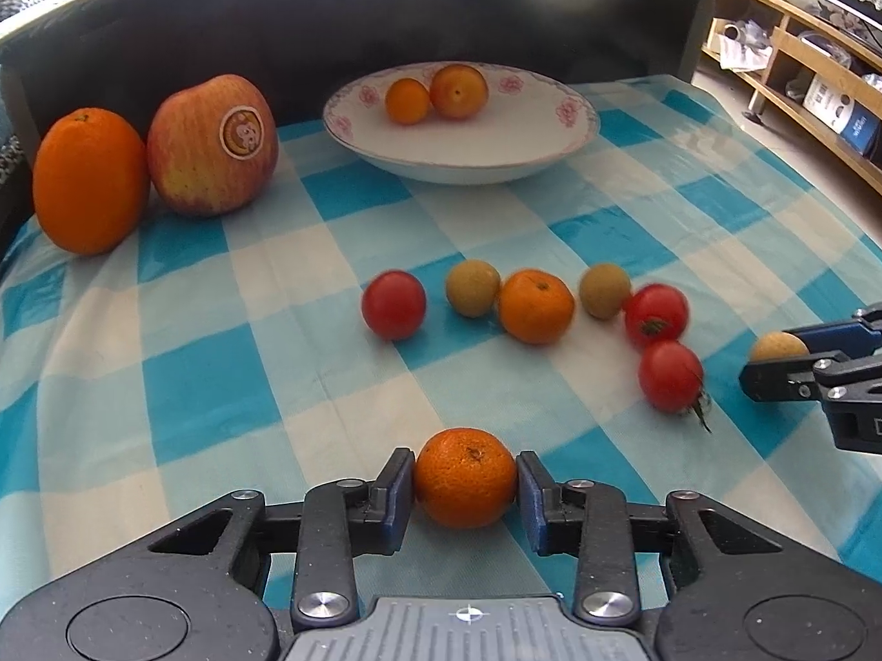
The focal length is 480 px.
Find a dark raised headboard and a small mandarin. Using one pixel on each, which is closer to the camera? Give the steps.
Dark raised headboard: pixel (341, 19), depth ≈ 28.1 cm
Small mandarin: pixel (465, 478), depth ≈ 13.6 cm
Depths: 13.6 < 28.1
Answer: small mandarin
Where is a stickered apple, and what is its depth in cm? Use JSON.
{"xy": [212, 146], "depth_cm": 20.3}
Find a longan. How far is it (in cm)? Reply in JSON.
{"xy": [778, 346], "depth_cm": 18.1}
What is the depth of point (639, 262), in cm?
25.0
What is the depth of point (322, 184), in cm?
27.7
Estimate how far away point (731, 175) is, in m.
0.32
